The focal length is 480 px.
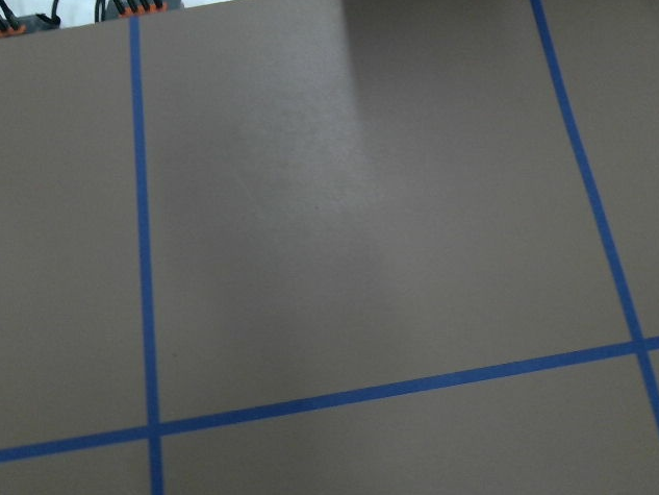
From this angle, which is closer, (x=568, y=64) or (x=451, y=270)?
(x=451, y=270)

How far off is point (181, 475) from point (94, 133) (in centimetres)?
31.6

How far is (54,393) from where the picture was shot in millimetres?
400

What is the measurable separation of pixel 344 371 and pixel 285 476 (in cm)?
9.2

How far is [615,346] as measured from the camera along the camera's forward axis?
396 millimetres

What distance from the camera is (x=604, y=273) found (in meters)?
0.411

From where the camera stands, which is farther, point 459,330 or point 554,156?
point 554,156

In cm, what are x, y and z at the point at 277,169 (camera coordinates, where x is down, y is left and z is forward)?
(-7.2, 4.8, 44.3)

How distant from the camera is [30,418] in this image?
0.395 m

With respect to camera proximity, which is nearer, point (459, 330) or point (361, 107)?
point (459, 330)

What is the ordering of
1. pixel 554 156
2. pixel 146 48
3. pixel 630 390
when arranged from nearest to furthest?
pixel 630 390 < pixel 554 156 < pixel 146 48

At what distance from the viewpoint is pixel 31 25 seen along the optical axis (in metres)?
0.579

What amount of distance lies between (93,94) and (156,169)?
106 mm

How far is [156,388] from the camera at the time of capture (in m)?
0.398

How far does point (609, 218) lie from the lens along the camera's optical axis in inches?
16.62

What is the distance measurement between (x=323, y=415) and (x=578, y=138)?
0.336 metres

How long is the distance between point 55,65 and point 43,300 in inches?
9.28

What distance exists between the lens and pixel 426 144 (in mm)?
445

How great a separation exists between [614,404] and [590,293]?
3.56 inches

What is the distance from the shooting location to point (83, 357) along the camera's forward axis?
15.98 inches

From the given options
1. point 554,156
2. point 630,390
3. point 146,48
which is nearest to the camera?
point 630,390

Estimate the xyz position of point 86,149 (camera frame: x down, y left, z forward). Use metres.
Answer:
(-0.092, 0.228, 0.453)

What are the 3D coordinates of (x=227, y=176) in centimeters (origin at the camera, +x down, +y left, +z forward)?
(-6.5, 9.4, 44.3)
